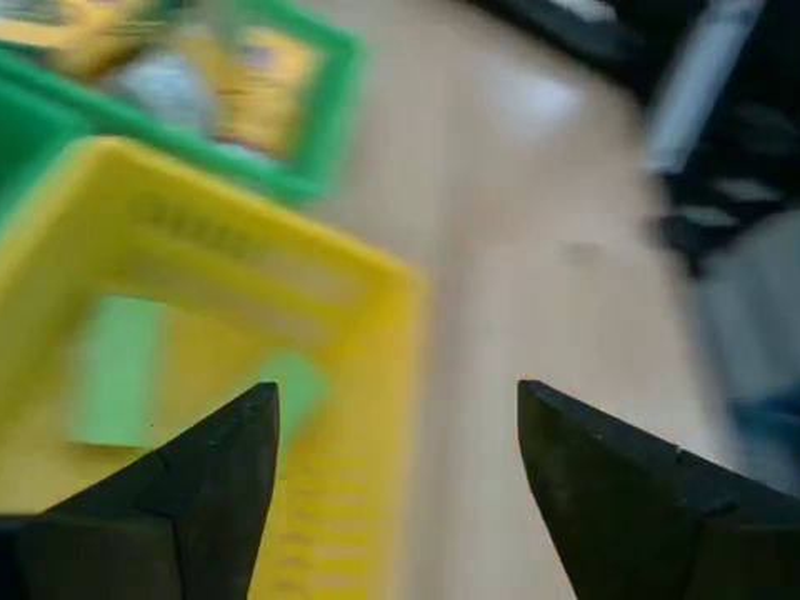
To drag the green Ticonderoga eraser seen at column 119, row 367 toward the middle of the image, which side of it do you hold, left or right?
Right.
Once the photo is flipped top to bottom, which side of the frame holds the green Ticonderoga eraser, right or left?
Left.
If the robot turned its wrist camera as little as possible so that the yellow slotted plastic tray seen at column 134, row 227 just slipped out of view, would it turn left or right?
Right.
